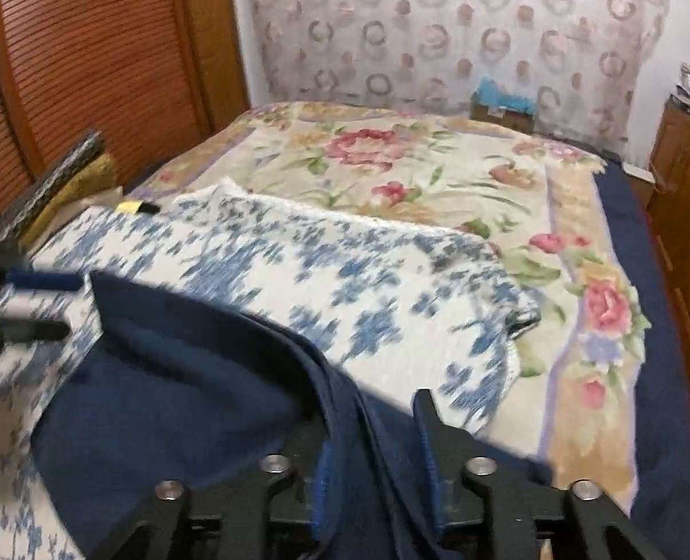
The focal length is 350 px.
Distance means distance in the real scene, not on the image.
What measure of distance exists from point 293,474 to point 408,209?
0.729 meters

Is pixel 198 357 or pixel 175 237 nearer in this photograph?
pixel 198 357

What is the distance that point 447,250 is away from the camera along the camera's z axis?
57.8 cm

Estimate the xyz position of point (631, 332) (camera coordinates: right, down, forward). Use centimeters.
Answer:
(49.8, 8.3, 46.4)

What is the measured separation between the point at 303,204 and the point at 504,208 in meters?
0.464

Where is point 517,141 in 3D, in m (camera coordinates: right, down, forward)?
(0.557, -0.471, 1.013)

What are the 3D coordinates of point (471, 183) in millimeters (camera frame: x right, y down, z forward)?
(316, -251, 838)

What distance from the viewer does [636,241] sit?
2.097 ft

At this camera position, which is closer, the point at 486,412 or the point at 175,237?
the point at 486,412

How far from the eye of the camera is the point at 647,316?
48.5 centimetres

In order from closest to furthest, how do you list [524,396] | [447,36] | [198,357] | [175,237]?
[198,357] < [175,237] < [524,396] < [447,36]

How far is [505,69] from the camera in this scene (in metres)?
1.427

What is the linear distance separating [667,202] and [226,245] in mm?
1845

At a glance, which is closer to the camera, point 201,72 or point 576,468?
point 576,468

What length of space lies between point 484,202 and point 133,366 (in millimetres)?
778

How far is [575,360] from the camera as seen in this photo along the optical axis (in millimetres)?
446

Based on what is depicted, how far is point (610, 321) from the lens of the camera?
0.485 meters

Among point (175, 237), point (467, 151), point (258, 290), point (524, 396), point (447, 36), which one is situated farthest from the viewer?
point (447, 36)

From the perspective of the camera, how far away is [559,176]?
851mm

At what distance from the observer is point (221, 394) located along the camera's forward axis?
0.155 metres

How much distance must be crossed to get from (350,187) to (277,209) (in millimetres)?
188

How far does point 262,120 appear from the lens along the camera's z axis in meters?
1.243

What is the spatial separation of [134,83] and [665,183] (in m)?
2.260
